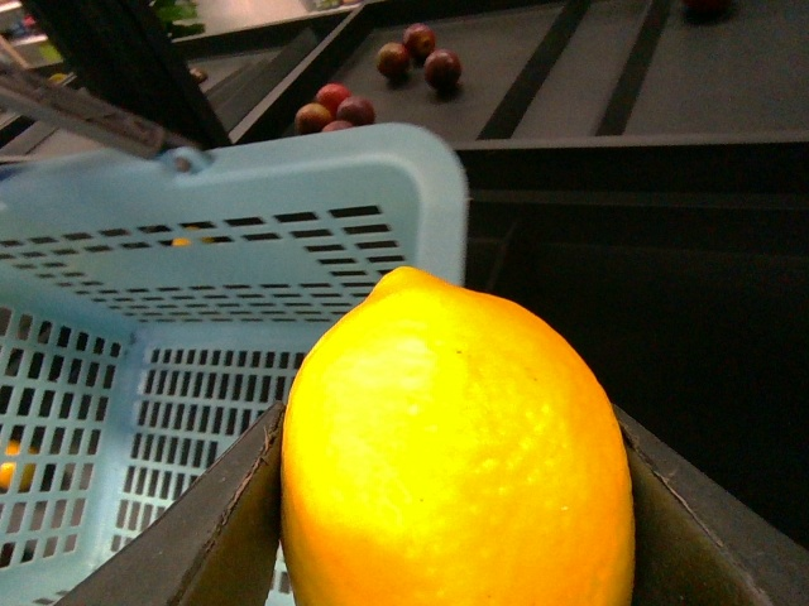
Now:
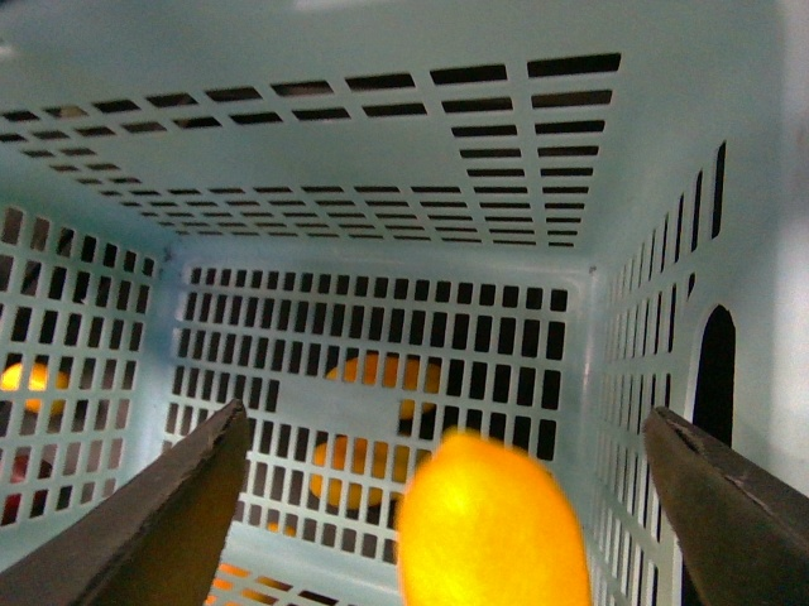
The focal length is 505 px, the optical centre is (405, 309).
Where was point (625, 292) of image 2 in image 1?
hidden
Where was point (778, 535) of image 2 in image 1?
on the gripper
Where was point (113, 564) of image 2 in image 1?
on the gripper
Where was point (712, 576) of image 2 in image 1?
on the gripper
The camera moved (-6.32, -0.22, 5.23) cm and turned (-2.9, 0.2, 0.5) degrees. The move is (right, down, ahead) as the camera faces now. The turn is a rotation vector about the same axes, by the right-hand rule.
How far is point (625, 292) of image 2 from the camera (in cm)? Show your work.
Same point in image 1: hidden, so can't triangulate
Estimated depth ≈ 22.9 cm
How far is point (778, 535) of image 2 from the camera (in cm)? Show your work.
Same point in image 1: it moves with the camera, so can't triangulate
Estimated depth ≈ 6.9 cm
